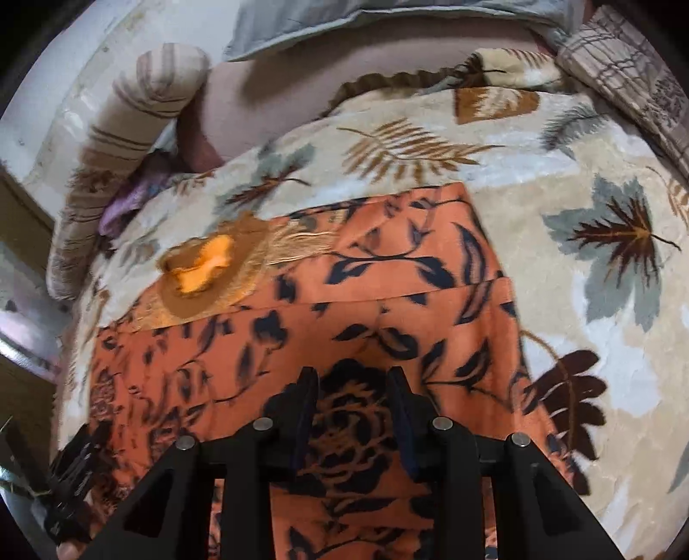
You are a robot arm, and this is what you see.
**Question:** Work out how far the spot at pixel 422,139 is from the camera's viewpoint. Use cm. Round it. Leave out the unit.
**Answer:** 23

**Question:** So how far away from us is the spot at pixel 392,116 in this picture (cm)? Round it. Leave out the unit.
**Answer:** 27

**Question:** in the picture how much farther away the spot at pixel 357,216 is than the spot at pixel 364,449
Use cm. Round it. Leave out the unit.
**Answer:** 8

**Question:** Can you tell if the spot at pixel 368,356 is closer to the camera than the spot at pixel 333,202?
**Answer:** yep

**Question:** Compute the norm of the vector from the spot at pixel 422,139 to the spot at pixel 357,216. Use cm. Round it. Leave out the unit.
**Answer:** 14

